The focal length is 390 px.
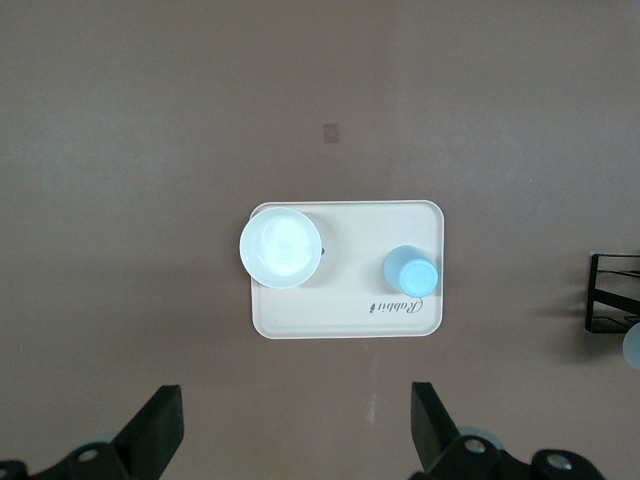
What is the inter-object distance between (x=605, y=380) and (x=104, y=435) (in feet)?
2.789

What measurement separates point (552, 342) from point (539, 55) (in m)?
0.460

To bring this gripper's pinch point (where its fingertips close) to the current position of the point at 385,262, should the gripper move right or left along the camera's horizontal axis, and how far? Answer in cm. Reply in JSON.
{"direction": "right", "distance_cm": 10.9}

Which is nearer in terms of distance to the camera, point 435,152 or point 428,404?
point 428,404

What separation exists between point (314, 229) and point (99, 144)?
1.188ft

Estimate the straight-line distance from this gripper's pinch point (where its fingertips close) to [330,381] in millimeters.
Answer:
507

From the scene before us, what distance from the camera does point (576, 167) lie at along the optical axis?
611mm

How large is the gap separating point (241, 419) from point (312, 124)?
0.497 meters

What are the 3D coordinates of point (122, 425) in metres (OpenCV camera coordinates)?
(-0.337, 0.305, 0.646)

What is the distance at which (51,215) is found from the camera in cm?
60.9

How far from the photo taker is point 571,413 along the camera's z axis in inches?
25.73

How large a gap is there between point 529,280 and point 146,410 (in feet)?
2.100

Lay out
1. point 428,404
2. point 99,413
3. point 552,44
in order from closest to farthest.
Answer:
point 428,404, point 552,44, point 99,413

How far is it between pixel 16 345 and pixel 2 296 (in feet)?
0.274

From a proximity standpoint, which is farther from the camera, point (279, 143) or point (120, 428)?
point (120, 428)

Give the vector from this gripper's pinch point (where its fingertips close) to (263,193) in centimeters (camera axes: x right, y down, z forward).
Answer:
(-8.3, -14.2, 44.6)

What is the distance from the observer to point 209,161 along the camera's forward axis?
0.604m

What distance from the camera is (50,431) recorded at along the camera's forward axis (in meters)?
0.645

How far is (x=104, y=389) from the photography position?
0.640 metres

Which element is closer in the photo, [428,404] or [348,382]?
[428,404]

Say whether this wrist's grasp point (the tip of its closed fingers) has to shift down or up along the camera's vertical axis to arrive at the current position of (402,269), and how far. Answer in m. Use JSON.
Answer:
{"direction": "up", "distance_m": 0.028}

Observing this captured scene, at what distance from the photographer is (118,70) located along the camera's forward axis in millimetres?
588

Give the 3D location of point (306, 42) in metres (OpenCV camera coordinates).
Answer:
(-0.025, -0.307, 0.586)

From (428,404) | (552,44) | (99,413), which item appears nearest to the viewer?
(428,404)

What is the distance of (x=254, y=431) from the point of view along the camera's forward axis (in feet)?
2.134

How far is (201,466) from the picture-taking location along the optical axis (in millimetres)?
656

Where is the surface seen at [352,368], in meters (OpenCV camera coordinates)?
(0.049, 0.206, 0.641)
